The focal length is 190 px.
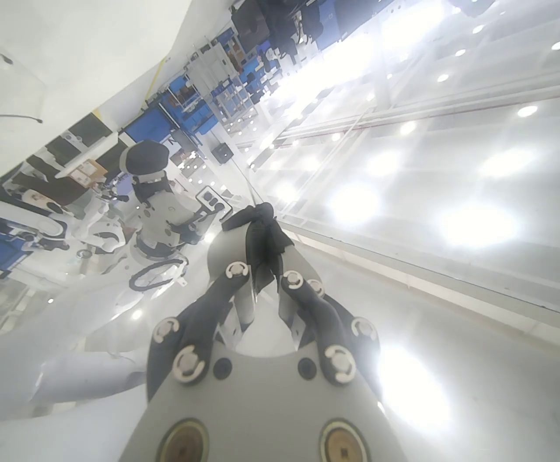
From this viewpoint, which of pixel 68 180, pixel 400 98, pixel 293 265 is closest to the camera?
pixel 293 265

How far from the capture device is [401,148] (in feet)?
15.104

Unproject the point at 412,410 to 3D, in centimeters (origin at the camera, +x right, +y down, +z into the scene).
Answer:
(228.9, 288.2, 311.6)

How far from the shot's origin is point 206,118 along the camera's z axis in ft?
16.662

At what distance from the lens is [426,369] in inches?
127.65

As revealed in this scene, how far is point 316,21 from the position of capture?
9.537ft

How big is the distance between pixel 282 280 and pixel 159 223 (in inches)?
9.44

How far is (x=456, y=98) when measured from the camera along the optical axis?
4397mm

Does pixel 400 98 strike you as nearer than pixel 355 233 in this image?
No

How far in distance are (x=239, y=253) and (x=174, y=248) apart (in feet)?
0.741

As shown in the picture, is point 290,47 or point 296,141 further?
point 296,141

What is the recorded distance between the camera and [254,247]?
11.9 cm

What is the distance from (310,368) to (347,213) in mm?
5136

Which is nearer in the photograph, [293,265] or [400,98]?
[293,265]

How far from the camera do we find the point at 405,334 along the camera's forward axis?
3.560 m

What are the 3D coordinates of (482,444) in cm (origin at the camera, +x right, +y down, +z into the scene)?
(292.6, 295.5, 267.7)

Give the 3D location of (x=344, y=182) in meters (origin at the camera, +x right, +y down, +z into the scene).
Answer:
(2.013, -1.258, 5.188)

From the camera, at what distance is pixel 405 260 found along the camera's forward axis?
3.709 metres

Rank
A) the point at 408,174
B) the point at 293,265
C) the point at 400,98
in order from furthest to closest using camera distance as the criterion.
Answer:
the point at 400,98
the point at 408,174
the point at 293,265

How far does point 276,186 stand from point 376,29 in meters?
4.323

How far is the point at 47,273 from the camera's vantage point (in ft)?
16.072

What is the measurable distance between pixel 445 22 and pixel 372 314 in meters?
7.039

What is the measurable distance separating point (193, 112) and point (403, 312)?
255.19 inches
